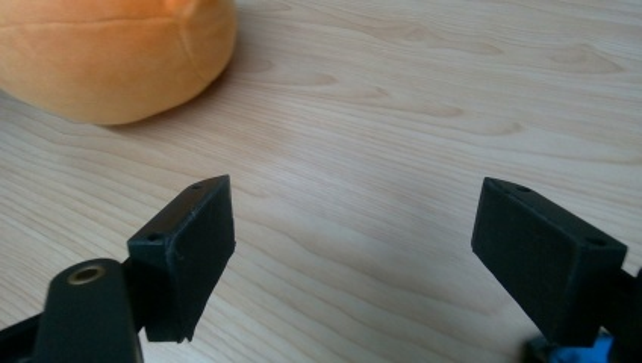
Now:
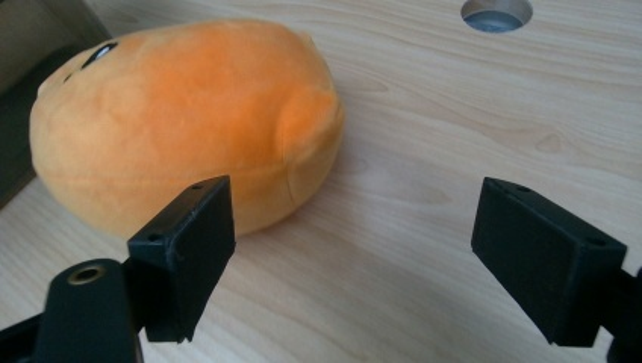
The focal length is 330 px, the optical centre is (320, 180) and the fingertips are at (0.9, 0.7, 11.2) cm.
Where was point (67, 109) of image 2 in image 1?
out of view
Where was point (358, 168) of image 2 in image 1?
[264, 67]
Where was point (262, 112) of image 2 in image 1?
out of view
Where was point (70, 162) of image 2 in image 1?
out of view
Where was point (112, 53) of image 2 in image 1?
out of view
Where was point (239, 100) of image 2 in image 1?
out of view
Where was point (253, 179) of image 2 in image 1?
[146, 27]
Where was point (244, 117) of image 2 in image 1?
out of view
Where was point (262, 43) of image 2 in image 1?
out of view
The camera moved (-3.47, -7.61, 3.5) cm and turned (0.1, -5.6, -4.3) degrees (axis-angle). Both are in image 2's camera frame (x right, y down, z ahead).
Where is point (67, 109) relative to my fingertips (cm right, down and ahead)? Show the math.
Same point in image 1: out of view, so can't triangulate
Depth ≈ 12.1 cm
Right of the camera = (x - centre x) × depth / focal length = (67 - 320) × 12.1 / 330 = -9.3 cm
Down from the camera = (y - centre y) × depth / focal length = (109 - 180) × 12.1 / 330 = -2.6 cm
Offset = (right, down, depth) - fingertips = (-9.3, -2.6, 12.1) - (0.9, 0.7, 11.2) = (-10.2, -3.3, 0.9) cm
Is that point where the fingertips would close? no
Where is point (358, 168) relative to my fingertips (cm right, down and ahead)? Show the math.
Same point in image 1: (264, 67)
Lens distortion: small
With the camera's turn undone = (264, 67) rotated by (-0.1, 5.6, 4.3) degrees = (305, 66)
Parallax in y = 66 - 168 = -102 px
Pixels from centre = 66 - 180 = -114 px
Depth = (focal length × move down - pixels from centre × move ahead) / parallax = (330 × (-7.61) - (-114) × 3.5) / (-102) = (-2511.3 - (-399)) / (-102) = -2112.3 / (-102) = 20.7 cm
Right of the camera = (x - centre x) × depth / focal length = (358 - 320) × 20.7 / 330 = 2.4 cm
Down from the camera = (y - centre y) × depth / focal length = (168 - 180) × 20.7 / 330 = -0.8 cm
Offset = (right, down, depth) - fingertips = (2.4, -0.8, 20.7) - (0.9, 0.7, 11.2) = (1.5, -1.5, 9.5) cm
Is that point where the fingertips would close? no
